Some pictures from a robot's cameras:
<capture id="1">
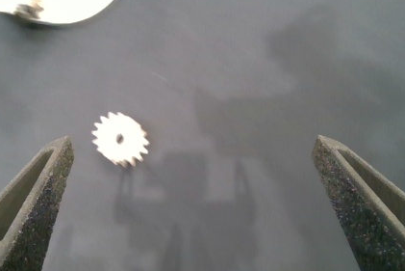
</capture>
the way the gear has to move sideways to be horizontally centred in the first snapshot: right.
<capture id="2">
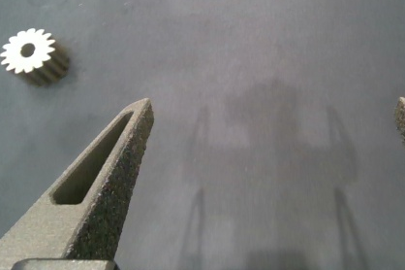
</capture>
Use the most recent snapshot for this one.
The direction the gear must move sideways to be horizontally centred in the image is right.
